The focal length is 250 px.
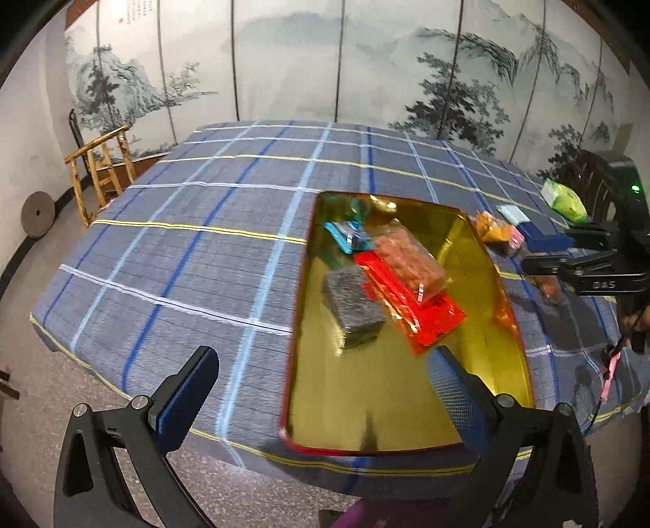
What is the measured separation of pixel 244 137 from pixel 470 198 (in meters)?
0.51

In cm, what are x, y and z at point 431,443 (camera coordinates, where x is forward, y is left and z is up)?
(14.5, -8.1, -12.6)

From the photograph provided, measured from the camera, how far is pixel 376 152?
464 millimetres

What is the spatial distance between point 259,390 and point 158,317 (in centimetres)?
12.5

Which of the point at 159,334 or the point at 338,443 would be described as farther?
the point at 159,334

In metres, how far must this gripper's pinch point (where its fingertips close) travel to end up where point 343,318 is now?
0.06

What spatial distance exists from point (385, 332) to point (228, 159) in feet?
1.39

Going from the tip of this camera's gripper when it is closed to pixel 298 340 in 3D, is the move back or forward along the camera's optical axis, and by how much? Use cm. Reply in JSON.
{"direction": "forward", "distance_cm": 6.9}

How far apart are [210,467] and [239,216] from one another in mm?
763

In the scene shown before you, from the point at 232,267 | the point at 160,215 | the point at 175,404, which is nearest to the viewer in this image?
the point at 175,404

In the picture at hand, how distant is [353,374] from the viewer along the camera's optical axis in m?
0.18

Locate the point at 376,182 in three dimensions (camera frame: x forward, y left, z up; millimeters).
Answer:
(376, -86, 151)

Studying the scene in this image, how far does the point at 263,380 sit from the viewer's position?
177 mm

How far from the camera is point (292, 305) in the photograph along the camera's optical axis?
0.22 meters

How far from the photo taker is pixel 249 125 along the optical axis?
0.58 metres

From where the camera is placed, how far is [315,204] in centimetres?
23.7

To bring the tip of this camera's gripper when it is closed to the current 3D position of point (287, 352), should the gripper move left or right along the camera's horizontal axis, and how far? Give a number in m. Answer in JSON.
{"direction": "left", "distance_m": 0.029}

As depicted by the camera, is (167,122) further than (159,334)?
Yes

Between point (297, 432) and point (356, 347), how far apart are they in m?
0.08

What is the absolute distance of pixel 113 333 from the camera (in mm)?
184

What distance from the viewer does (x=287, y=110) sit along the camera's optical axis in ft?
3.30

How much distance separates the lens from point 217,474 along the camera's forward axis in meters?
0.54

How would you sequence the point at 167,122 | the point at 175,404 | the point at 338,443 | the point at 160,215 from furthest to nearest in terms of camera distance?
the point at 167,122
the point at 160,215
the point at 338,443
the point at 175,404

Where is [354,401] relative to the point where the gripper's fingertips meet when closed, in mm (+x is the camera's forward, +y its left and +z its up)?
(39, -23, -59)

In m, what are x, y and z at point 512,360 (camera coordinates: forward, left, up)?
(0.151, -0.152, -0.068)

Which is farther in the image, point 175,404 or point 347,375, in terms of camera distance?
point 347,375

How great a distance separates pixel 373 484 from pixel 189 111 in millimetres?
1603
